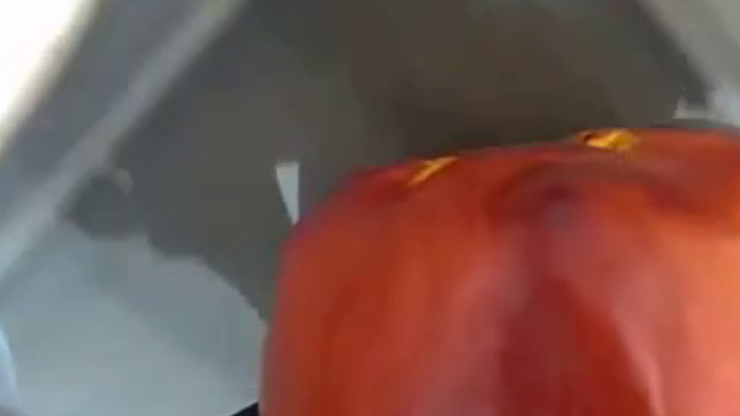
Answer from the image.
1. Depth of the apple @ (x=582, y=414) from the viewer?
1. 64 mm
2. 124 mm
1
2. What distance separates the surface at (x=212, y=140) from the camera?
1. 225 mm
2. 116 mm
2
3. How far is the apple @ (x=582, y=414) from the surface at (x=212, y=140)?
1. 72 mm
2. 312 mm
3. 150 mm
1
4. From the camera, how far is the surface at (x=354, y=12)?
1. 306 mm
2. 182 mm
3. 108 mm
3
5. which one is more distant the surface at (x=641, y=117) or the surface at (x=685, y=224)
1. the surface at (x=685, y=224)
2. the surface at (x=641, y=117)
2
6. Tell me the distance between the camera and the surface at (x=494, y=389).
1. 107 mm
2. 67 mm
3. 172 mm
2
